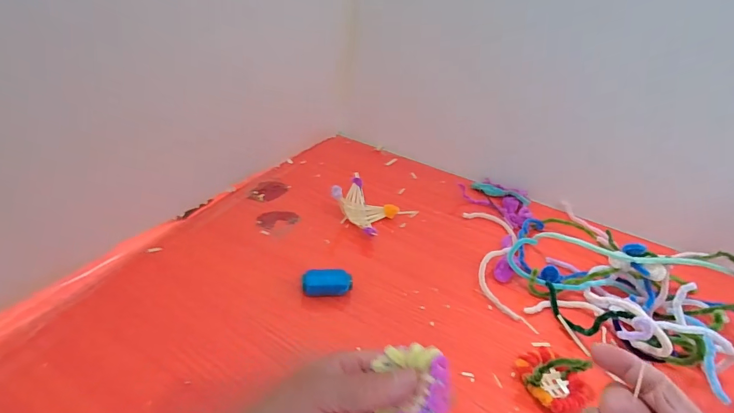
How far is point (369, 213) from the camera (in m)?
0.520
